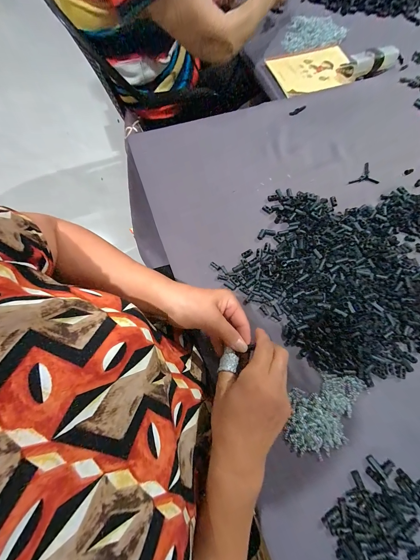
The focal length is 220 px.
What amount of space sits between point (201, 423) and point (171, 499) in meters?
0.09

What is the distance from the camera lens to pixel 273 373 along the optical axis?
239 mm

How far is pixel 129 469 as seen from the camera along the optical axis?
171mm

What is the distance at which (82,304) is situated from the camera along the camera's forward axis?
0.613 ft

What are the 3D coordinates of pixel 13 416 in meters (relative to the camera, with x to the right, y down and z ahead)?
(-0.122, 0.085, 0.133)

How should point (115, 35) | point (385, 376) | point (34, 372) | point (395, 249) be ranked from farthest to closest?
point (115, 35), point (395, 249), point (385, 376), point (34, 372)

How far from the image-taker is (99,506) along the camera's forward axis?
5.94 inches

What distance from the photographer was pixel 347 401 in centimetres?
31.9

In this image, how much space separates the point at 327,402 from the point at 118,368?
0.30 meters

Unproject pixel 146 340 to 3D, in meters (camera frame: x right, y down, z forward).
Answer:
(-0.063, 0.061, 0.215)

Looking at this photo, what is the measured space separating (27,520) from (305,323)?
13.36 inches

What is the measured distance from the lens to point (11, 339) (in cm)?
14.7

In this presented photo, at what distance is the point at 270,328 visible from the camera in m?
0.35

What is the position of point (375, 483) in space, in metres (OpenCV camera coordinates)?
(0.220, 0.272, 0.296)

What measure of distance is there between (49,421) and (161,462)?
100 mm

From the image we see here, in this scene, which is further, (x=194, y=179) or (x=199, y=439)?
(x=194, y=179)

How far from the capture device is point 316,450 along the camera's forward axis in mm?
299

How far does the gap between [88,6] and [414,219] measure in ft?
2.46

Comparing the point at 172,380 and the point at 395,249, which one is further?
the point at 395,249

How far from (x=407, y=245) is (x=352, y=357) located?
0.25m

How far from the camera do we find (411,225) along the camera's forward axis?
0.41 metres

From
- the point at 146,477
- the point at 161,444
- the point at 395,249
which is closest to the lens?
the point at 146,477

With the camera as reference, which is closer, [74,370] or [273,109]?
[74,370]
